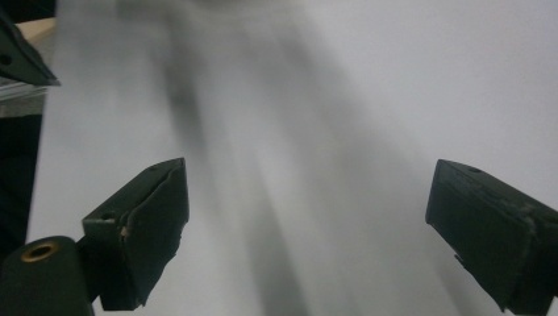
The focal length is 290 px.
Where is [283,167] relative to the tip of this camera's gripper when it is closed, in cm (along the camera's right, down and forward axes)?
(-0.5, -0.3, 6.3)

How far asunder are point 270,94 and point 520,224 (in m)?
0.169

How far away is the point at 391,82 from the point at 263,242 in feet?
0.483

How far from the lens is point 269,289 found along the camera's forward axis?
0.462 ft

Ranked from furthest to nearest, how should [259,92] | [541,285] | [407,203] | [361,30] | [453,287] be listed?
1. [361,30]
2. [259,92]
3. [407,203]
4. [453,287]
5. [541,285]

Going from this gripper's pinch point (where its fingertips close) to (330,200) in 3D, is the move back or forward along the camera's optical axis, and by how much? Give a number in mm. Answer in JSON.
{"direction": "forward", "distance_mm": 51}

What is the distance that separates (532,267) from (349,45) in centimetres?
20.7

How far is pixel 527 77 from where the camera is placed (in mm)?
206

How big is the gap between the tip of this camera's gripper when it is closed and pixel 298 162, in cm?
6.5

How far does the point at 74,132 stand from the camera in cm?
19.7

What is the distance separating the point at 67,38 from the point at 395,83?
28.1cm

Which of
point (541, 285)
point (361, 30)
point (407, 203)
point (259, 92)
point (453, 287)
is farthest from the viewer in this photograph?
point (361, 30)

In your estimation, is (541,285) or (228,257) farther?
(228,257)

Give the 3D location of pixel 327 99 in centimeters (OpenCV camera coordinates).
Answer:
(3.5, -4.2, 20.3)

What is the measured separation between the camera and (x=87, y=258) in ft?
0.199

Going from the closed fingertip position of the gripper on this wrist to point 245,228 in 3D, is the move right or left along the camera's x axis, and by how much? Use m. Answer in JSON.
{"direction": "left", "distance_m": 0.027}

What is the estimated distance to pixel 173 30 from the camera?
25.0 centimetres

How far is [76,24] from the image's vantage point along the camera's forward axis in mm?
261

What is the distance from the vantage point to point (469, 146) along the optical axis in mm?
178

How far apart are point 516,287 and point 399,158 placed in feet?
0.390

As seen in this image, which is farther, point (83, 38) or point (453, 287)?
point (83, 38)

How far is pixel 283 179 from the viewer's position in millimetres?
172

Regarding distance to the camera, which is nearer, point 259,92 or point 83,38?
point 259,92

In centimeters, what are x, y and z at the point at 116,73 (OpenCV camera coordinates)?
(-12.8, -6.8, 22.6)

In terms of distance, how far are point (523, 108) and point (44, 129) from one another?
0.331 metres

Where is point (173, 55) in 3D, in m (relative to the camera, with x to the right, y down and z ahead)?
(-0.086, -0.084, 0.233)

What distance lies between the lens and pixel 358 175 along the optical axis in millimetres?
171
